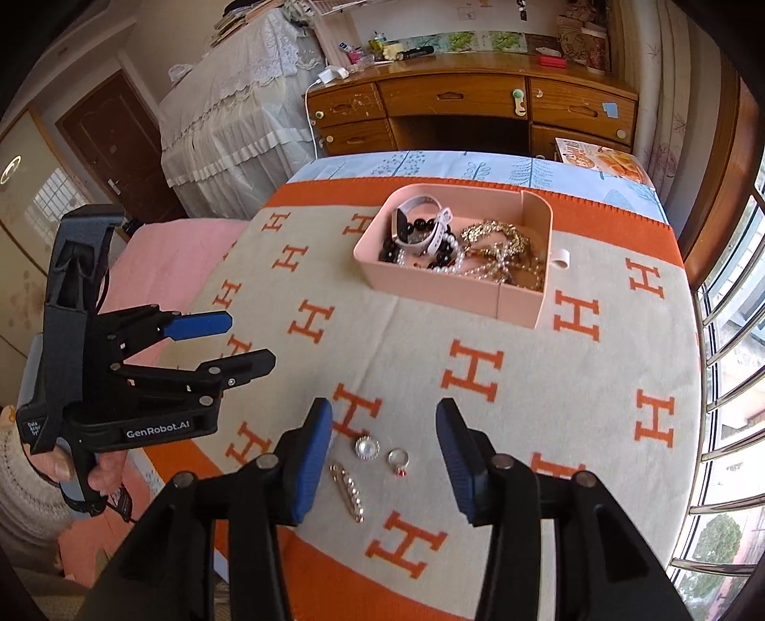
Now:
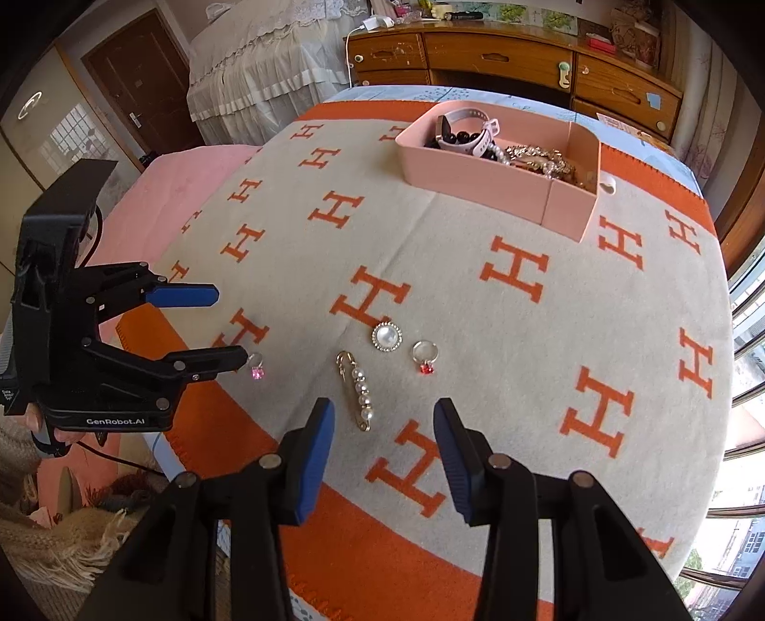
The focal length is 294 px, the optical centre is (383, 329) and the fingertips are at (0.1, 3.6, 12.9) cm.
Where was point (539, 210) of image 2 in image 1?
[492, 308]
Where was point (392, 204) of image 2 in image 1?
[359, 314]
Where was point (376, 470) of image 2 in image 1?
[372, 548]
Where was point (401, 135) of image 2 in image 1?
[358, 244]
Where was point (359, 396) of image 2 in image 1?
[351, 497]
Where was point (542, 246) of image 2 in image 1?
[498, 342]
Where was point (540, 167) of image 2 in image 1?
[494, 254]
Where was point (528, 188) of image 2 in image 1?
[479, 292]
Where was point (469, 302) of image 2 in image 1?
[432, 411]
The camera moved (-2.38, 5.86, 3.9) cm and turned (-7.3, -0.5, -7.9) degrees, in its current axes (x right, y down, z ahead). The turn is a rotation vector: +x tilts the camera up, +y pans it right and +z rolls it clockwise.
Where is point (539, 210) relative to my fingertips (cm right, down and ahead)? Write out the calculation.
Match in image 1: (492, 308)
Lens distortion: too large to triangulate
Depth ≈ 19.1 cm
Right of the camera ≈ 12.1 cm
Down from the camera ≈ -9.2 cm
Offset = (right, down, depth) − fingertips = (12.1, -9.2, 19.1) − (0.1, 3.6, 12.9) = (12.0, -12.8, 6.2) cm
Between the fingers? no
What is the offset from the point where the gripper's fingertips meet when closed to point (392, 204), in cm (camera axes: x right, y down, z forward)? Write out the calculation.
Match in image 1: (359, 314)
Lens distortion: too large to triangulate
Depth ≈ 24.7 cm
Right of the camera ≈ 0.8 cm
Down from the camera ≈ -11.3 cm
Offset = (right, down, depth) − fingertips = (0.8, -11.3, 24.7) − (0.1, 3.6, 12.9) = (0.7, -14.9, 11.8) cm
Between the fingers? no
